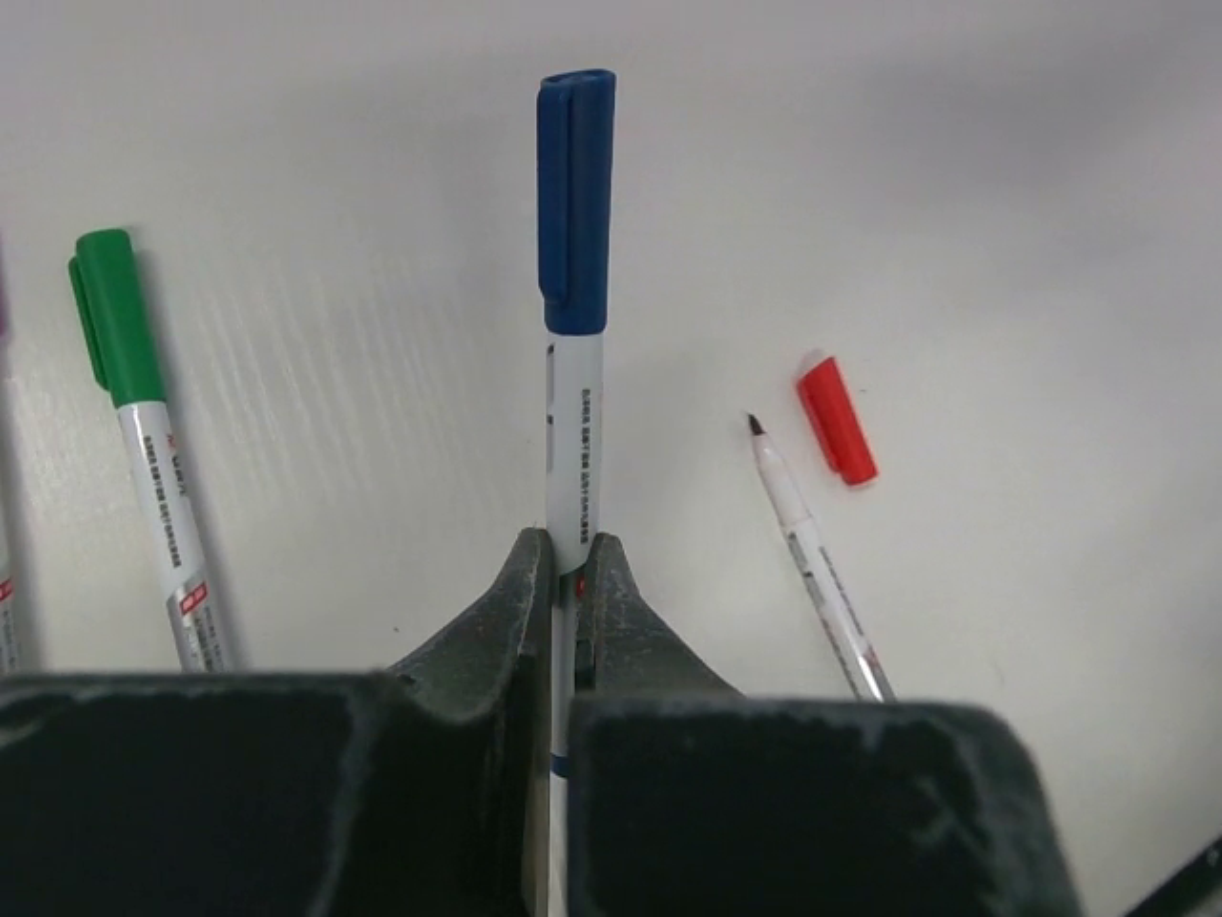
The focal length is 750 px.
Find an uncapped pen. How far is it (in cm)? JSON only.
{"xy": [812, 554], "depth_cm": 23.5}
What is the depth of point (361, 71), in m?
0.207
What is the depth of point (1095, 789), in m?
0.266
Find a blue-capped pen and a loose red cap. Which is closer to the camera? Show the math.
Blue-capped pen: at (575, 383), depth ≈ 13.0 cm
Loose red cap: at (835, 419), depth ≈ 23.8 cm
Depths: 13.0 < 23.8
Closer to the camera: blue-capped pen
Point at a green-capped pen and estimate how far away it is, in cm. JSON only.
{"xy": [134, 409], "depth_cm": 16.9}
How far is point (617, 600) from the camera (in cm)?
10.6
